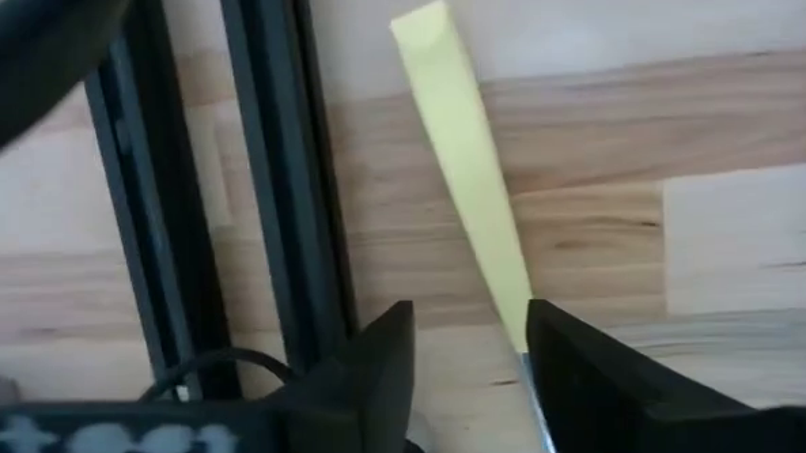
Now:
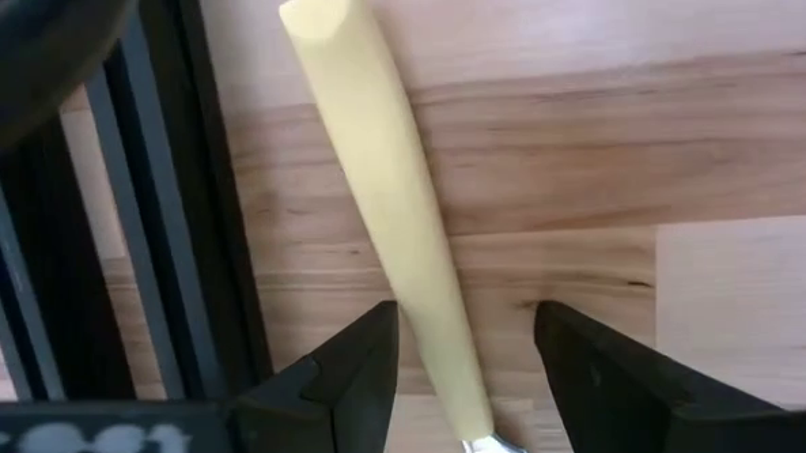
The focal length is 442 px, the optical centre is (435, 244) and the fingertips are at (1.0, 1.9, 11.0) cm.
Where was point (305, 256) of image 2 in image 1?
[386, 216]
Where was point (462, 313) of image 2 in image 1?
[522, 261]
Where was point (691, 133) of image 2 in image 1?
[680, 113]
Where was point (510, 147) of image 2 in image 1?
[546, 125]
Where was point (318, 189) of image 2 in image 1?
[400, 162]
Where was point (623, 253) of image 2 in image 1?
[637, 201]
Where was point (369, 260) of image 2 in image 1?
[441, 217]
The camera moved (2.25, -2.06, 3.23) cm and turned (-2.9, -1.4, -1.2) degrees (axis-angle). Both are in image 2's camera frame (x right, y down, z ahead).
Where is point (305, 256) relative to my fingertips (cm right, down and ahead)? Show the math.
Same point in image 1: (386, 216)
Lens distortion: small
Without the rotation = (386, 216) rotated by (2.9, 1.4, 1.2) degrees = (398, 193)
Shift in x = 398 - 305 = 93 px
Pixels from centre = 398 - 435 = -37 px
Depth = (focal length × move right - pixels from centre × move ahead) / shift = (442 × 2.25 - (-37) × 3.23) / 93 = (994.5 - (-119.51)) / 93 = 1114.01 / 93 = 12.0 cm
Right of the camera = (x - centre x) × depth / focal length = (305 - 435) × 12.0 / 442 = -3.5 cm
Down from the camera = (y - centre y) × depth / focal length = (256 - 244) × 12.0 / 442 = 0.3 cm
From the fingertips = (right, down, depth) - fingertips = (-3.5, 0.3, 12.0) - (1.0, 1.9, 11.0) = (-4.5, -1.6, 1.0) cm
Between the fingers? maybe
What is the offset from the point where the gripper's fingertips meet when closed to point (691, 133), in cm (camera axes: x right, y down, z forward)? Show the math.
Same point in image 1: (680, 113)
Lens distortion: small
Without the rotation = (680, 113) rotated by (2.9, 1.4, 1.2) degrees = (702, 92)
Shift in y = 92 - 133 = -41 px
Pixels from centre = 92 - 244 = -152 px
Depth = (focal length × move down - pixels from centre × move ahead) / shift = (442 × (-2.06) - (-152) × 3.23) / (-41) = (-910.52 - (-490.96)) / (-41) = -419.56 / (-41) = 10.2 cm
Right of the camera = (x - centre x) × depth / focal length = (691 - 435) × 10.2 / 442 = 5.9 cm
Down from the camera = (y - centre y) × depth / focal length = (133 - 244) × 10.2 / 442 = -2.6 cm
From the fingertips = (right, down, depth) - fingertips = (5.9, -2.6, 10.2) - (1.0, 1.9, 11.0) = (4.9, -4.5, -0.8) cm
Between the fingers? no
